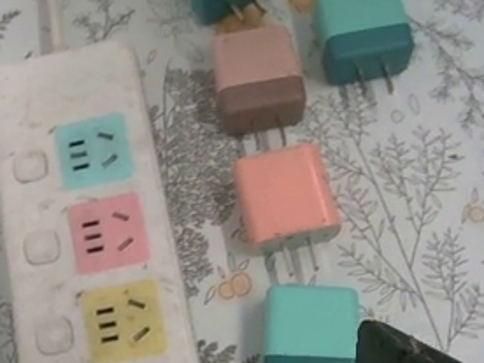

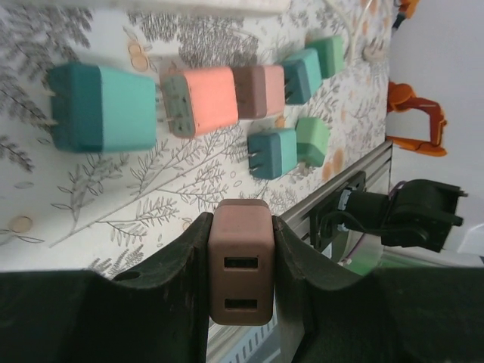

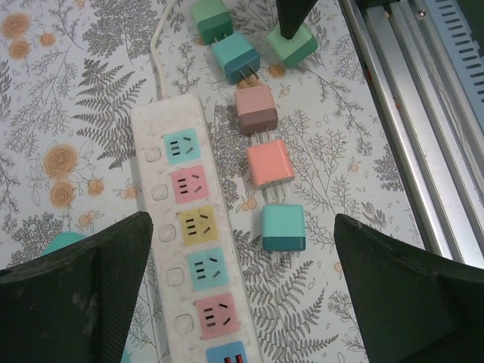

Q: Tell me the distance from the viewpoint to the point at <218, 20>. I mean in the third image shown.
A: About 350 mm
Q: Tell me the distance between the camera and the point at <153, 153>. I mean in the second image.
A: About 195 mm
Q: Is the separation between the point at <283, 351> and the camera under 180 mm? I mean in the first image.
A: No
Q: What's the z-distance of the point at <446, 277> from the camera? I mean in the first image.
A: About 337 mm
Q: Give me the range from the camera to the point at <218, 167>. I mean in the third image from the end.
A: About 356 mm
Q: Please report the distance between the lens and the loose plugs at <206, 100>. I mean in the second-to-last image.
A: About 187 mm
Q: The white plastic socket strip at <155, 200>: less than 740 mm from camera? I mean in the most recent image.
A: Yes
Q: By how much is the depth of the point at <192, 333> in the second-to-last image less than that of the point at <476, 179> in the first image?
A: 260 mm
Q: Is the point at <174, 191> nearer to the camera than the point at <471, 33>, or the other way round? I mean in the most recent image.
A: The point at <174, 191>
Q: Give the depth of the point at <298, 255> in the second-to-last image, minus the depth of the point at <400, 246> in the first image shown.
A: -253 mm
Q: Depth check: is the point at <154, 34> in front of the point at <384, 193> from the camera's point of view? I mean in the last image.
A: No
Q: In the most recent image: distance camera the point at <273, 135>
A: About 338 mm
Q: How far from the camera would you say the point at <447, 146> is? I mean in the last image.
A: About 323 mm
